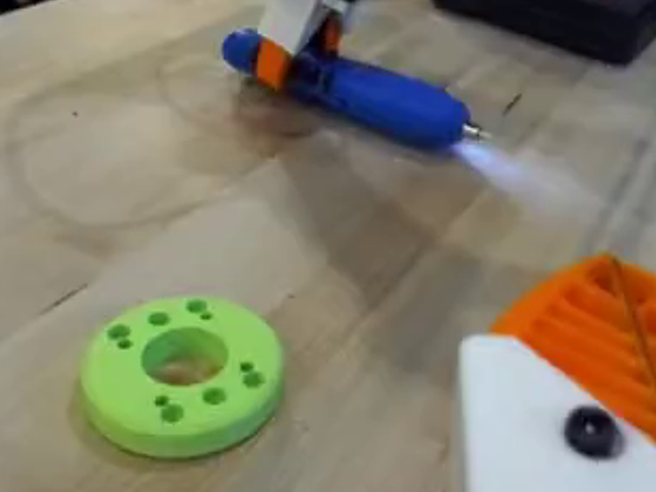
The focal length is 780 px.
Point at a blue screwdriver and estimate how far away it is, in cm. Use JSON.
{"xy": [388, 101], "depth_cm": 58.3}
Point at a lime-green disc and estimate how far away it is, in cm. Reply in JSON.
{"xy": [179, 380], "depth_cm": 36.5}
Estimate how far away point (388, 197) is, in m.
0.531
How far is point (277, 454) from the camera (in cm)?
34.5
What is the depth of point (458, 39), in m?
0.788
